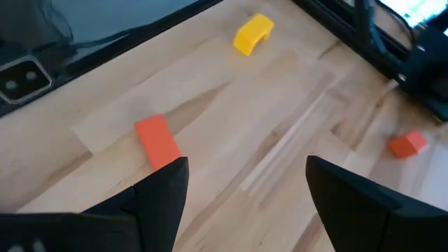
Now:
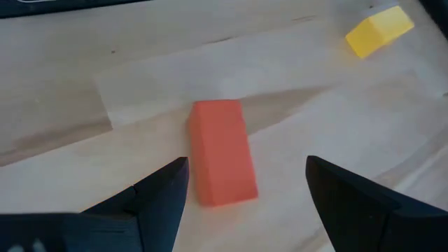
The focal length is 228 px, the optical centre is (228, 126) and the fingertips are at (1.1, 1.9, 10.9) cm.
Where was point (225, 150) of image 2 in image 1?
[160, 147]
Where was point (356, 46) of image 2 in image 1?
[241, 48]
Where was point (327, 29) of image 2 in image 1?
[221, 42]
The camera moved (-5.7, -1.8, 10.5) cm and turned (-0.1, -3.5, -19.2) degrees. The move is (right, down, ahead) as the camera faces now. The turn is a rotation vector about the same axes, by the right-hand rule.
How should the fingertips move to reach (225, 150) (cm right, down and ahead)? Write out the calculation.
In image 1: (160, 147)
Lens distortion: small
With the camera's turn undone = (160, 147) rotated by (0.1, 3.5, 19.2) degrees = (172, 125)
Parallax in x = 172 - 225 = -53 px
Pixels from centre = 172 - 228 = -56 px
Depth = (focal length × move right - pixels from centre × move ahead) / parallax = (228 × (-5.7) - (-56) × 10.5) / (-53) = (-1299.6 - (-588)) / (-53) = -711.6 / (-53) = 13.4 cm
Right of the camera = (x - centre x) × depth / focal length = (225 - 228) × 13.4 / 228 = -0.2 cm
Down from the camera = (y - centre y) × depth / focal length = (150 - 126) × 13.4 / 228 = 1.4 cm
From the fingertips = (right, down, depth) - fingertips = (-0.2, 1.4, 13.4) - (1.1, 1.9, 10.9) = (-1.3, -0.5, 2.5) cm
If I closed now, would that point be between the fingertips? no
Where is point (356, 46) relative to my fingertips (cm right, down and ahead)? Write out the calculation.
In image 1: (241, 48)
Lens distortion: small
With the camera's turn undone = (241, 48) rotated by (0.1, 3.5, 19.2) degrees = (280, 58)
Parallax in x = 280 - 356 = -76 px
Pixels from centre = 280 - 228 = 52 px
Depth = (focal length × move right - pixels from centre × move ahead) / parallax = (228 × (-5.7) - 52 × 10.5) / (-76) = (-1299.6 - 546) / (-76) = -1845.6 / (-76) = 24.3 cm
Right of the camera ≈ 13.8 cm
Down from the camera ≈ -8.6 cm
From the fingertips = (right, down, depth) - fingertips = (13.8, -8.6, 24.3) - (1.1, 1.9, 10.9) = (12.7, -10.5, 13.4) cm
If I closed now, would that point be between the fingertips? no
